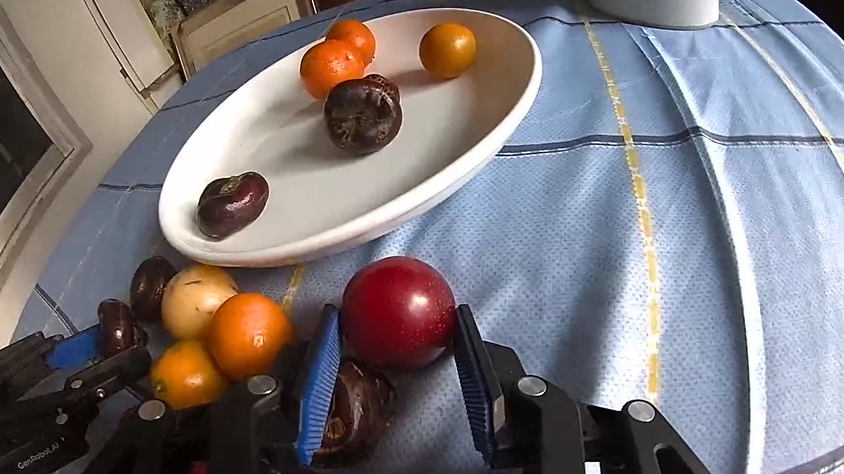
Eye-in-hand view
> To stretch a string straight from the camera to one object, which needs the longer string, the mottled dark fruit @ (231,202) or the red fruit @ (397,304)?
the mottled dark fruit
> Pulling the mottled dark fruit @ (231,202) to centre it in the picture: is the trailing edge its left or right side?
left
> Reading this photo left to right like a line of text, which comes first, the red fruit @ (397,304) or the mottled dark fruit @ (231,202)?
the mottled dark fruit
